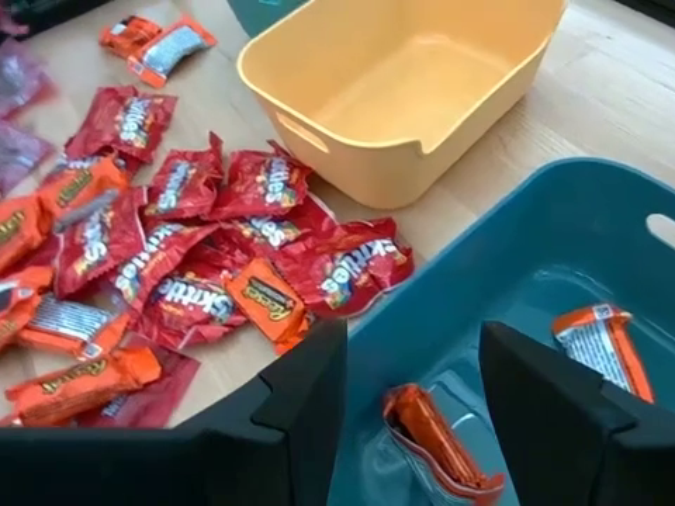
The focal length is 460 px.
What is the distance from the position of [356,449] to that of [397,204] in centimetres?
15.2

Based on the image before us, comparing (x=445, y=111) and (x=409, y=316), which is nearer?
(x=409, y=316)

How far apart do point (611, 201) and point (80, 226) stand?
334 mm

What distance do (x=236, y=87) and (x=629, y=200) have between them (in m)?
0.331

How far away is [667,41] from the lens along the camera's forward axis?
1.157 feet

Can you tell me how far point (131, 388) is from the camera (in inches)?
10.46

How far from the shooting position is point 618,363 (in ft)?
0.688

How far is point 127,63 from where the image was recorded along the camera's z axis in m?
0.464

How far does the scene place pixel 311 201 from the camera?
0.314 metres

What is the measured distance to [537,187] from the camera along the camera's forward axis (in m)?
0.213

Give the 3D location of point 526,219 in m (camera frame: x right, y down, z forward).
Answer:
(0.096, -0.017, 0.223)

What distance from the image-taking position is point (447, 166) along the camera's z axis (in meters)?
0.305

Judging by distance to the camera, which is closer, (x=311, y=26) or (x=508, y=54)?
(x=311, y=26)

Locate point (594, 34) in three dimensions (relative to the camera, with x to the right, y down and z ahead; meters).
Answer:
(0.219, -0.187, 0.372)

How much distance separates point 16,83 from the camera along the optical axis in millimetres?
472

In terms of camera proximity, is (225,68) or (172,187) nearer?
(172,187)

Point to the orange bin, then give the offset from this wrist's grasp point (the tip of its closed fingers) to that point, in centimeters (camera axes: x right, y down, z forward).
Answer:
(400, 70), offset (3.4, -17.2, 27.4)

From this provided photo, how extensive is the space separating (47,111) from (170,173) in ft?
0.595
